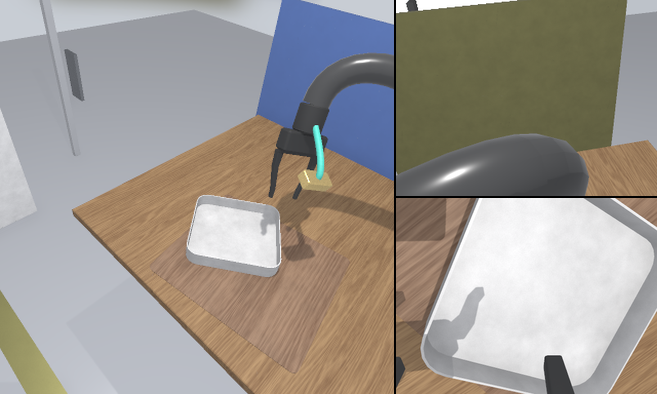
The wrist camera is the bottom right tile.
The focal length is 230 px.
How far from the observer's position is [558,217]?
242 mm

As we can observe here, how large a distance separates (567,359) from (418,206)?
245 millimetres

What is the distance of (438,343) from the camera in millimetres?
240

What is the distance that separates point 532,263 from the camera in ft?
0.81

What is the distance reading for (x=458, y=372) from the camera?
227 mm

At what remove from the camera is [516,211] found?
22.6 centimetres

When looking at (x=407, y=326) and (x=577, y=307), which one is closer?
(x=407, y=326)

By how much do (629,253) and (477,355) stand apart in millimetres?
218

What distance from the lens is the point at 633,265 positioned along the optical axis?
0.29m

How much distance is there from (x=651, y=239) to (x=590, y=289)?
0.09 m

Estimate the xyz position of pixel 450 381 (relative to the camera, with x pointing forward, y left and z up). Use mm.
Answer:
(262, 89, -100)

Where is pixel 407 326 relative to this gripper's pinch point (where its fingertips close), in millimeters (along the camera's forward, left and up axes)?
(121, 97, 1)

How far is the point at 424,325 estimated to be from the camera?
0.763ft

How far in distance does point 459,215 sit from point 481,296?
0.08m

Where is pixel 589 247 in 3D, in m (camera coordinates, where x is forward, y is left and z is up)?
(0.263, -0.072, 0.056)

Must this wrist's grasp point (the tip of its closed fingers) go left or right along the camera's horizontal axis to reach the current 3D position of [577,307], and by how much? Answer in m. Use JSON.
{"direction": "right", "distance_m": 0.087}

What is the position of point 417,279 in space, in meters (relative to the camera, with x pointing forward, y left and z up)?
(0.218, 0.107, 0.016)

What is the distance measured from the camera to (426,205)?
7.98 inches

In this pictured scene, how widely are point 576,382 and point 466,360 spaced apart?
157 millimetres

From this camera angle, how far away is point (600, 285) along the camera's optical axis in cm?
28.3

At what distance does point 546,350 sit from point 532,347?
0.02 metres
